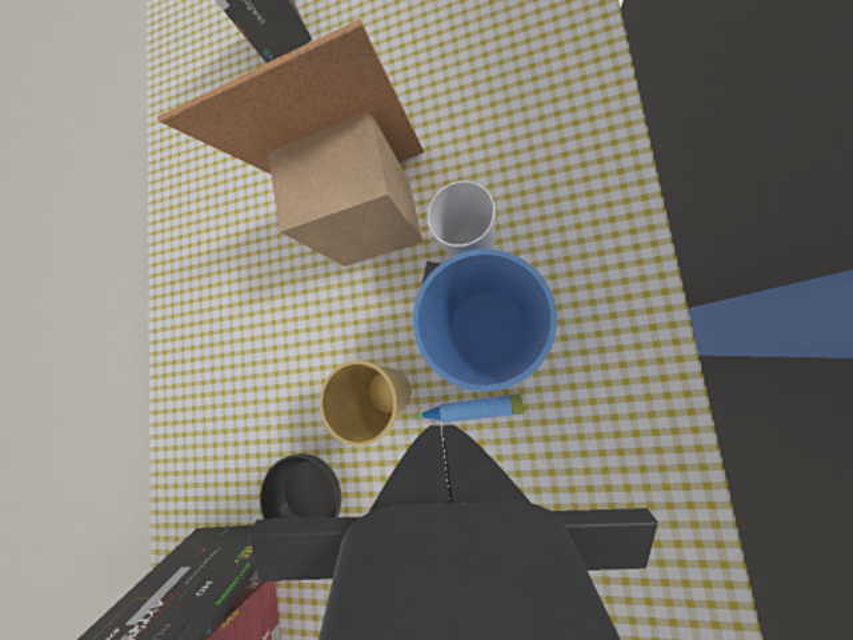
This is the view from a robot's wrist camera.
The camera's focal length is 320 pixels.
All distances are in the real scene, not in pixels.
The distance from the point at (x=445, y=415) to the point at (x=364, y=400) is 9 cm.
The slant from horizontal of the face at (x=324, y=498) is 0 deg.
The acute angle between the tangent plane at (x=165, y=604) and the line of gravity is 17 deg.
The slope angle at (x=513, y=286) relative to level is 79 deg.
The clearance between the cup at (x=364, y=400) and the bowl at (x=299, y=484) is 7 cm.
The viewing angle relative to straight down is 15 deg.
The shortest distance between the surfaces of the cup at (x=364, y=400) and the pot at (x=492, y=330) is 4 cm.
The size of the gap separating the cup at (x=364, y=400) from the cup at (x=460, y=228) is 12 cm.
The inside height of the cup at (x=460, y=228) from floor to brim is 8 cm.
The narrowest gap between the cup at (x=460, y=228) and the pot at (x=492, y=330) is 1 cm.
